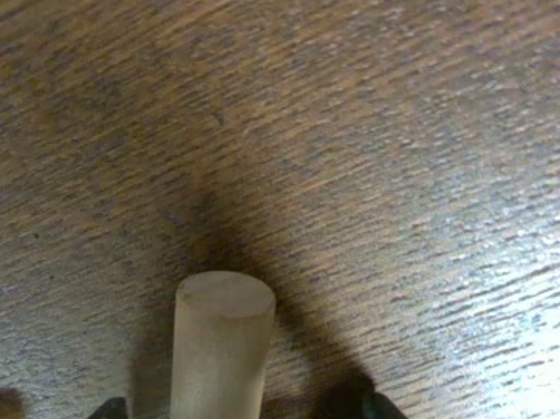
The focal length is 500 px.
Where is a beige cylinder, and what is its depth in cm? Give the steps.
Pixel: (226, 302)
Opposite edges: (172, 395), (260, 399)
Size in pixels = √((260 - 172)² + (399 - 395)²) = 88 px
True size ≈ 1.4 cm
Depth = focal length × true size / size in pixels = 500 × 1.4 / 88 = 8.0 cm
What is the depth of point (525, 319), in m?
0.09
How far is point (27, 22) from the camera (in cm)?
7.8
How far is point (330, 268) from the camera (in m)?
0.09
